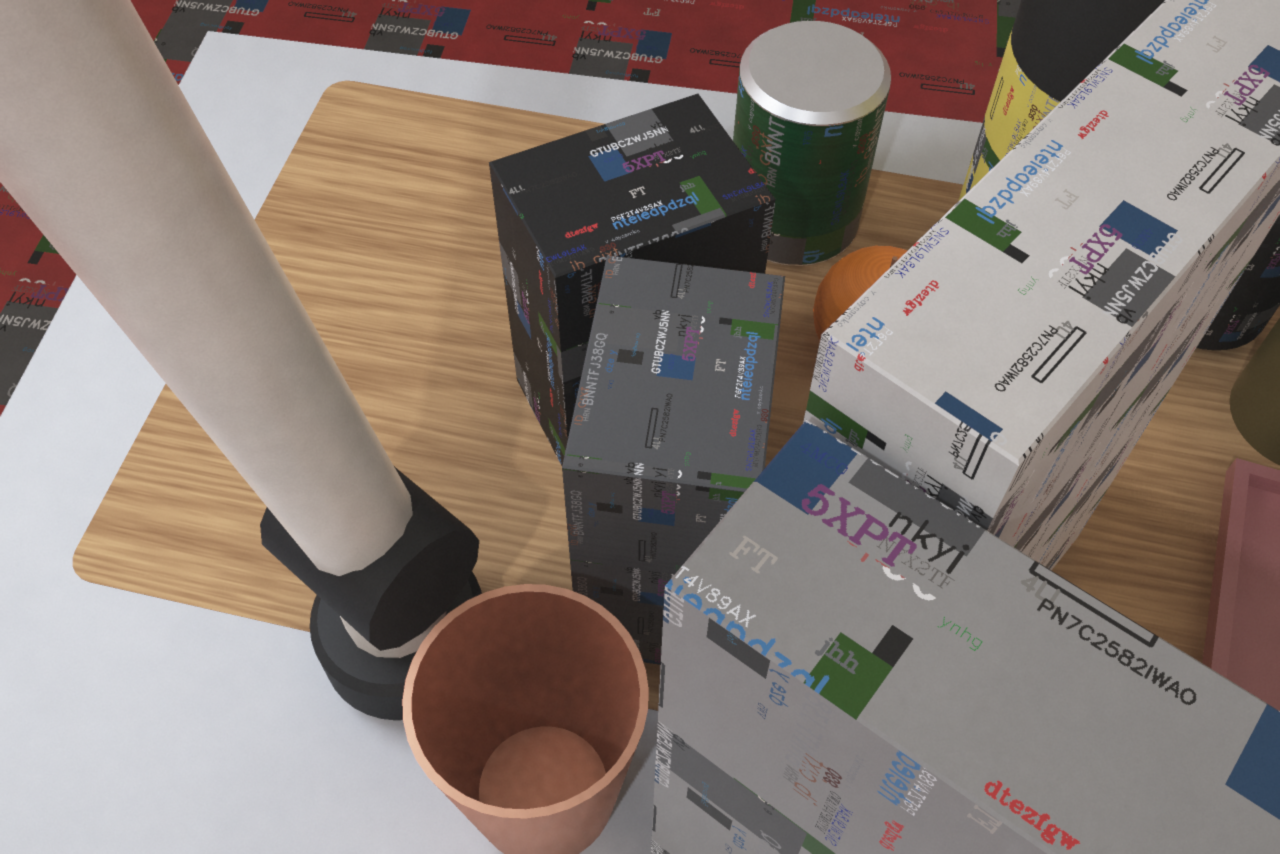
By how much does the camera's distance to the can at [811, 132] exceed its distance to the box at [1069, 282]?
a) 31 cm
b) 59 cm
a) 31 cm
How far is the box at [1069, 282] to the spot at [652, 185]?
a) 12 cm
b) 24 cm
b) 24 cm
Are the camera and the cup at [528, 715] separated by more than 39 cm?
a) Yes
b) No
a) Yes
What's the depth of the spot at [179, 25] in this frame?
a) 128 cm
b) 183 cm
b) 183 cm
depth of the spot at [1178, 38]
a) 16 cm
b) 158 cm
c) 34 cm
d) 73 cm
c) 34 cm
From the camera, how far is the spot at [276, 572]?
a) 107 cm
b) 58 cm
b) 58 cm
How far are the cup at [528, 715] and the can at [811, 132] from each other?
a) 30 cm
b) 53 cm
a) 30 cm
How far away from the viewer does the spot at [652, 185] sit?
a) 238 cm
b) 516 cm
c) 110 cm
d) 51 cm
d) 51 cm
